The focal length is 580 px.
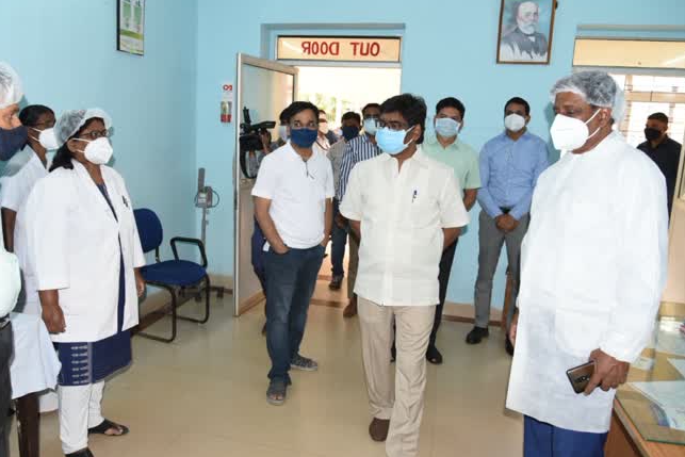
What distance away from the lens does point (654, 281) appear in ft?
5.81

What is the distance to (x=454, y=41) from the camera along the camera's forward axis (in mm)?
4878

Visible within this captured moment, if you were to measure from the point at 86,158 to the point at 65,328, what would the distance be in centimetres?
74

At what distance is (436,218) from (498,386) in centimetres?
164

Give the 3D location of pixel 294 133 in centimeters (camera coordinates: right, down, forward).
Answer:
(-27, -53, 324)

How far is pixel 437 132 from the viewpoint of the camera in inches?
158

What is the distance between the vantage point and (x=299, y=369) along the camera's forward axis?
151 inches

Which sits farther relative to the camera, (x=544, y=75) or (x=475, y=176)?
(x=544, y=75)

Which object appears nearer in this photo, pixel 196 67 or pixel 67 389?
pixel 67 389

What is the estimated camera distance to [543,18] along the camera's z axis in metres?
4.67

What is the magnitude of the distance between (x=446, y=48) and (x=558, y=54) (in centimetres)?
88

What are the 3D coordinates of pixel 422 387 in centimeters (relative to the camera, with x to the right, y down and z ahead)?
(35, 70, 260)

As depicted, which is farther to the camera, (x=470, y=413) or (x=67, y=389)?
(x=470, y=413)

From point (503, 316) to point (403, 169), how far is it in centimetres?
267

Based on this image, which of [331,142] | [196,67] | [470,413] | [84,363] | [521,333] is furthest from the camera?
[331,142]

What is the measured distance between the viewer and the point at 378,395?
2941 millimetres

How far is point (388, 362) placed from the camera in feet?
9.26

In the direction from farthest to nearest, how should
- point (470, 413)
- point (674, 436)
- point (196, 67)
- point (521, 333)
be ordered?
1. point (196, 67)
2. point (470, 413)
3. point (521, 333)
4. point (674, 436)

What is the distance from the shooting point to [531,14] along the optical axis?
4.68m

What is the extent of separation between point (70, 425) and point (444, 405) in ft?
6.66

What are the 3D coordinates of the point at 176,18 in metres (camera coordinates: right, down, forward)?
(-1.42, -1.79, 4.92)

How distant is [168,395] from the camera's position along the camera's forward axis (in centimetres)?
338

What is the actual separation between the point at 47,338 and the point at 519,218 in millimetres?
3185
